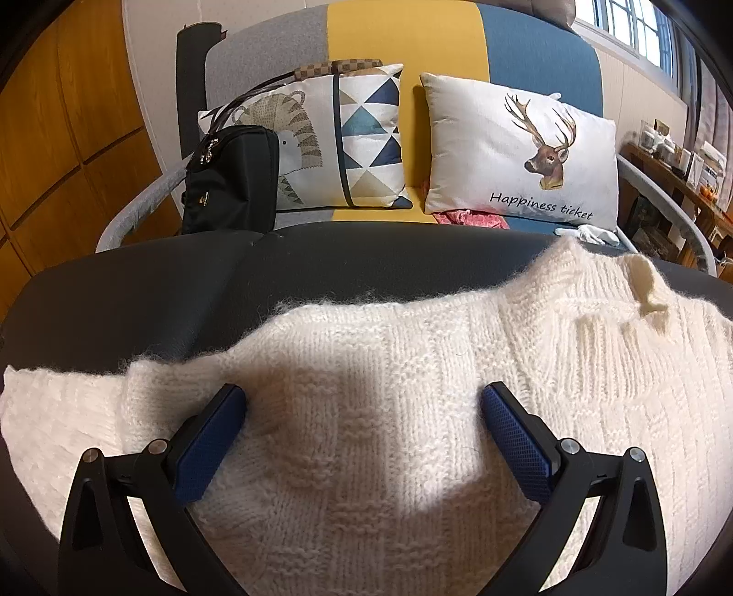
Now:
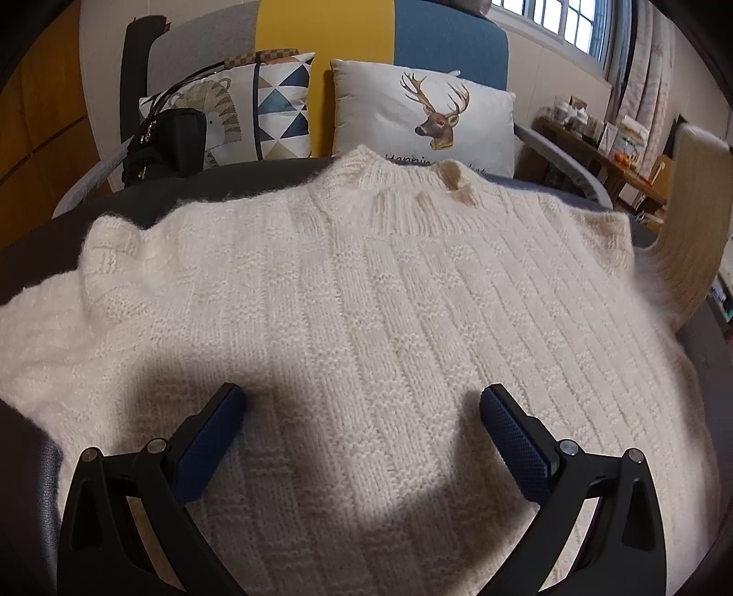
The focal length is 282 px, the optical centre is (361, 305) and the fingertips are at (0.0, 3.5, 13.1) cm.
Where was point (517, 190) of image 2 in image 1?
[689, 299]
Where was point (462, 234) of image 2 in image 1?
[658, 391]
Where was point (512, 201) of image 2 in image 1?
[687, 319]
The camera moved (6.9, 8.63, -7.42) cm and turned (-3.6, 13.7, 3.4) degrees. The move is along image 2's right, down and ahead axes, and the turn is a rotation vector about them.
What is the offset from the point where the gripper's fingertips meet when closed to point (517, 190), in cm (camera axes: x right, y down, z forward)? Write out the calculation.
Match in image 1: (689, 299)
Lens distortion: too large to triangulate
Depth: about 23.4 cm
Right of the camera: about 15.7 cm
Down from the camera: about -11.5 cm
Offset = (right, down, depth) - fingertips = (15.7, -11.5, 23.4) - (0.0, 3.5, 13.1) = (15.7, -15.0, 10.3) cm
If I closed now, would that point be between the fingertips? no
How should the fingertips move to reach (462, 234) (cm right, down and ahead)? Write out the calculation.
Match in image 1: (658, 391)
Lens distortion: too large to triangulate
Depth: about 18.7 cm
Right of the camera: about 7.2 cm
Down from the camera: about -5.1 cm
Offset = (right, down, depth) - fingertips = (7.2, -5.1, 18.7) - (0.0, 3.5, 13.1) = (7.2, -8.6, 5.6) cm
If I closed now, would that point be between the fingertips? no
